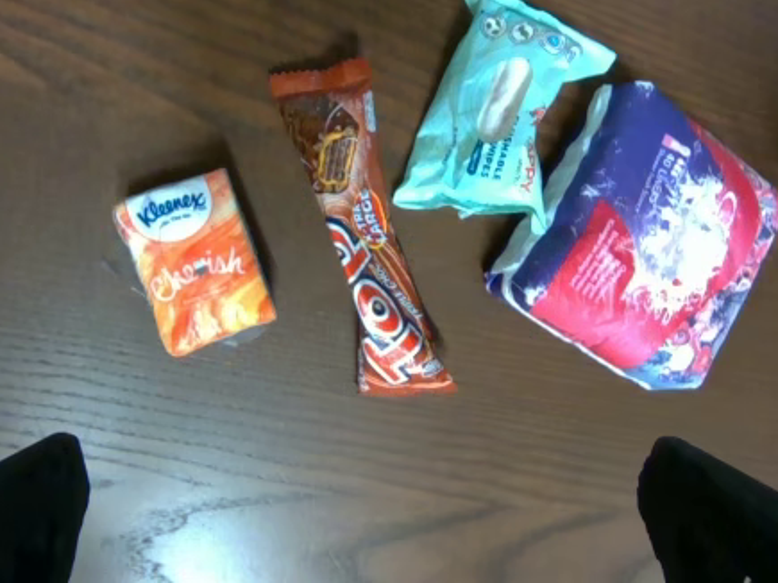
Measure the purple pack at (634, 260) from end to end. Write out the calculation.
True size ≈ 12.9 cm
Opposite edges: (581, 349), (711, 136)
Apparent size = √((711 − 581)² + (349 − 136)²) = 250 px
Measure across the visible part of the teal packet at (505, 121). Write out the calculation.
True size ≈ 10.9 cm
Opposite edges: (474, 213), (543, 11)
Apparent size = √((543 − 474)² + (213 − 11)²) = 213 px
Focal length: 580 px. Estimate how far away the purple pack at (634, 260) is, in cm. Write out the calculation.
Depth = focal length × true size ÷ apparent size = 580 × 12.9 ÷ 250 = 29.9 cm
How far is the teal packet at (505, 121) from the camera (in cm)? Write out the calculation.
Depth = focal length × true size ÷ apparent size = 580 × 10.9 ÷ 213 = 29.7 cm
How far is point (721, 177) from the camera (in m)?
0.30
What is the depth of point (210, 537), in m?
0.30
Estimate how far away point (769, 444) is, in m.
0.40
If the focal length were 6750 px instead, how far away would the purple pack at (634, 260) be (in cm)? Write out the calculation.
Depth = focal length × true size ÷ apparent size = 6750 × 12.9 ÷ 250 = 348.3 cm
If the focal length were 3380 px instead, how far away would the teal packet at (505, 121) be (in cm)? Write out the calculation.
Depth = focal length × true size ÷ apparent size = 3380 × 10.9 ÷ 213 = 173.0 cm
